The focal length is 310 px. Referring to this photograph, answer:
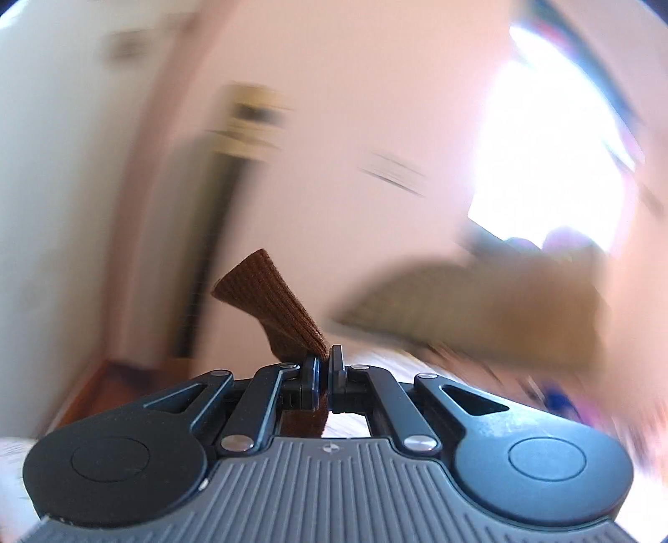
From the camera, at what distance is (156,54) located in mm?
586

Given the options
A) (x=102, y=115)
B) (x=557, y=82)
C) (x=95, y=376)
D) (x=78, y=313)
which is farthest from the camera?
(x=557, y=82)

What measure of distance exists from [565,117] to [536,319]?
108.0cm

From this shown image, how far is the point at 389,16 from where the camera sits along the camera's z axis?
80.1 cm

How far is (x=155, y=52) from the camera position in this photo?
0.569 meters

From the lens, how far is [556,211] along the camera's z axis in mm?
1171

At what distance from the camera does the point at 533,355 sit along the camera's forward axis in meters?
1.370

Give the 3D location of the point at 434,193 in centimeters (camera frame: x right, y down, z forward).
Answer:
(37.9, -30.8, 104.0)

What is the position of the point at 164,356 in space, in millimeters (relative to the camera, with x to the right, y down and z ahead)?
(-485, 225, 808)

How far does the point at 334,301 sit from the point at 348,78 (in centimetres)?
75.2

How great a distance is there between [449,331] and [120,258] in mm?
1232

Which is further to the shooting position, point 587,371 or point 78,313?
point 587,371

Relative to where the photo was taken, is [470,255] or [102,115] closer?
[102,115]

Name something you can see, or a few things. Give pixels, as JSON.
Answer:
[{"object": "brown sleeve cuff", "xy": [267, 309]}]

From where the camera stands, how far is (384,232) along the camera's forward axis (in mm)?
1029

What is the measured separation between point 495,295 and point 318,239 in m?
0.782

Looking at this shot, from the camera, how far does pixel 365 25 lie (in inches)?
31.47

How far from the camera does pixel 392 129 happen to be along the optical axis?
3.072ft
